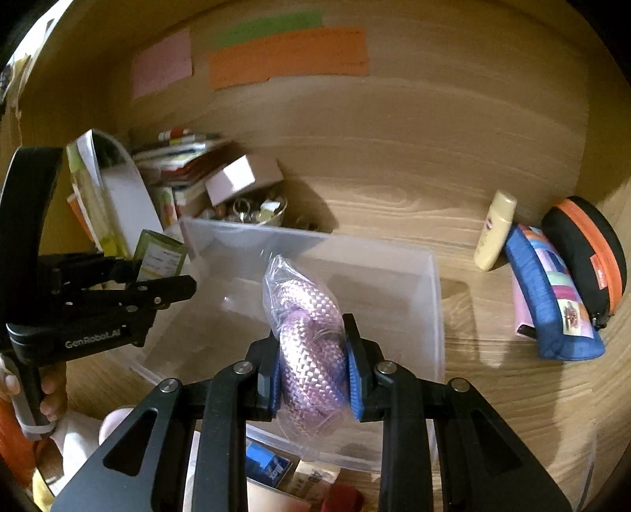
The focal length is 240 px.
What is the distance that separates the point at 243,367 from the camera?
7.9cm

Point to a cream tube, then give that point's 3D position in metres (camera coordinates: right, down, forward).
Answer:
(495,232), at (0.214, -0.034, 0.223)

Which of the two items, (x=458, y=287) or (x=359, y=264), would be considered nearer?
(x=359, y=264)

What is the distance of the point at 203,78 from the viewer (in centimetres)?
24.4

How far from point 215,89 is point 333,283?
0.986ft

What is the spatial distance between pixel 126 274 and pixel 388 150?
0.297m

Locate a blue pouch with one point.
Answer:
[552,303]

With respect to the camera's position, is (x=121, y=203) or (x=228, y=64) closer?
(x=228, y=64)

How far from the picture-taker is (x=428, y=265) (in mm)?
174

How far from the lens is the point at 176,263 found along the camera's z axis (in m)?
0.161

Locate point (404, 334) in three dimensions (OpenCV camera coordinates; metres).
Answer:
(0.085, 0.067, 0.205)

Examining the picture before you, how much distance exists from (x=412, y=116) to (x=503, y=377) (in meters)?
0.286

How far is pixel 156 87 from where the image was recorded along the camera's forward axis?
0.257 meters

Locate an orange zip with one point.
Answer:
(583, 252)

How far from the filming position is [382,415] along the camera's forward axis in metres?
0.065

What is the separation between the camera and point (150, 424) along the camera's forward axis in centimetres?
4.9

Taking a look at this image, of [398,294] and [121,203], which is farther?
[121,203]

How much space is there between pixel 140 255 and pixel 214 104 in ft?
0.817

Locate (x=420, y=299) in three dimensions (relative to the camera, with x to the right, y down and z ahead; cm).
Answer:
(8.9, 3.0, 18.4)

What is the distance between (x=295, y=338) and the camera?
9.0 cm
